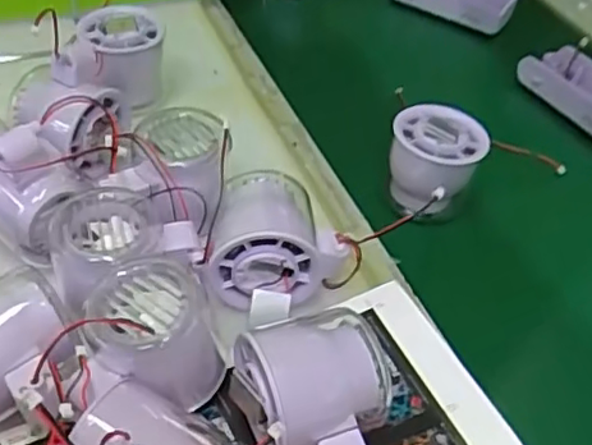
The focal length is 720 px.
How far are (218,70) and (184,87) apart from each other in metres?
0.063

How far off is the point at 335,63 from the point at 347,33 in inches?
1.33

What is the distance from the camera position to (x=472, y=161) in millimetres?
461

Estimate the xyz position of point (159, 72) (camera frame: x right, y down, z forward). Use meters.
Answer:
(-0.097, -0.107, 0.511)

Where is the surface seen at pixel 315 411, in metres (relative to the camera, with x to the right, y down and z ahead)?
(0.008, 0.081, 0.310)

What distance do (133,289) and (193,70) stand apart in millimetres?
274

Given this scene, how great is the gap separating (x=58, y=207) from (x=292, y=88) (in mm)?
470

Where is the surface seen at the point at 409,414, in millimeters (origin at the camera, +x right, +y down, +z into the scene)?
(56, 95, 358)

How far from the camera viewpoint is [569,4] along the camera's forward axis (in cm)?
73.7

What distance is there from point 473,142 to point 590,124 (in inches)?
6.28

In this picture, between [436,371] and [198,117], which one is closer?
[436,371]

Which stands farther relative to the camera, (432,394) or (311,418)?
(432,394)

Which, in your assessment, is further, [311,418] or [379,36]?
[379,36]

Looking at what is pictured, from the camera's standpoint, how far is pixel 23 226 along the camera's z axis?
0.382m

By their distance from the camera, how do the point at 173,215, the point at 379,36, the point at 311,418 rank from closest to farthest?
1. the point at 311,418
2. the point at 173,215
3. the point at 379,36

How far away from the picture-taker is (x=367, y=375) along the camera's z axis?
32.2 centimetres

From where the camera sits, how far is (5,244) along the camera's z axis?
39.6 cm

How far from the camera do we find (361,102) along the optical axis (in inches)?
31.06

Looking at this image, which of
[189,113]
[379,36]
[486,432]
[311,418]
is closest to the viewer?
[311,418]

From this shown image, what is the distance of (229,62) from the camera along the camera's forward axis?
1.958ft

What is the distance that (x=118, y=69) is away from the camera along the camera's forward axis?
1.615ft

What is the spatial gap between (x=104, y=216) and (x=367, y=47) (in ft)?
1.450

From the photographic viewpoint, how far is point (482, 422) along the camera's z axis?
356mm
